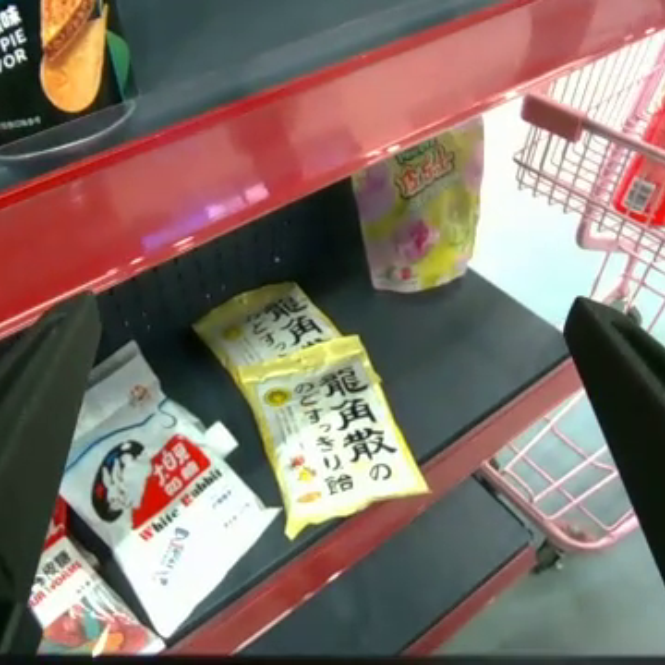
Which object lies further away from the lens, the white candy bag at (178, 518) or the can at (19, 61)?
Of the white candy bag at (178, 518) and the can at (19, 61), the more remote from the camera is the white candy bag.
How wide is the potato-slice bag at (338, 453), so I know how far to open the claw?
The physical width of the potato-slice bag at (338, 453) comes out to 128 mm.
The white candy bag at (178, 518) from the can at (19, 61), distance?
The Euclidean distance from the white candy bag at (178, 518) to the can at (19, 61) measures 424 mm.
